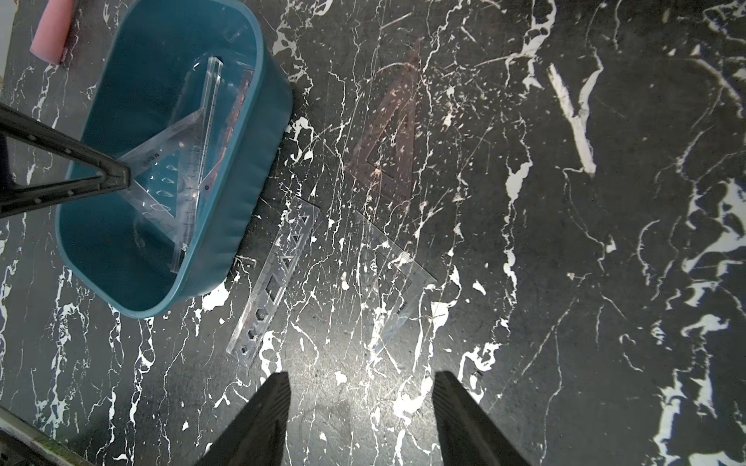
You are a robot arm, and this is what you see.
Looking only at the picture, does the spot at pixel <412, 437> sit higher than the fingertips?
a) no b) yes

a

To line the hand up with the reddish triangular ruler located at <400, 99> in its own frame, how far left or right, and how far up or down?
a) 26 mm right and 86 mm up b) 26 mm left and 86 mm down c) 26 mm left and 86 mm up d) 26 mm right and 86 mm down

a

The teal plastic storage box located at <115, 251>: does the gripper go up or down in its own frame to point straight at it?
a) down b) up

a

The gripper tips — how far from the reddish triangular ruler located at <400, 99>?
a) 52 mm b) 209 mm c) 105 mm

b

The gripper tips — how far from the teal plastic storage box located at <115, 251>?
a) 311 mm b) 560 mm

a

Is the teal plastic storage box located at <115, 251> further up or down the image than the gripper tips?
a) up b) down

a

